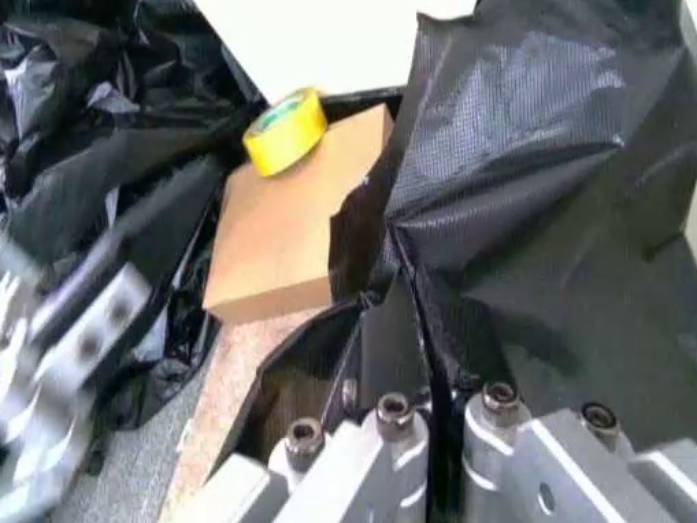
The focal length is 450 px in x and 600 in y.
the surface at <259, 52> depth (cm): 67.9
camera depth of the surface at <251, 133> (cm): 66.7
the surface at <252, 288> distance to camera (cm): 61.6
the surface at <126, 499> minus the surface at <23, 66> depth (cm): 14.5
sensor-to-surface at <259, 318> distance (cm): 65.8
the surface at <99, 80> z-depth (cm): 59.8
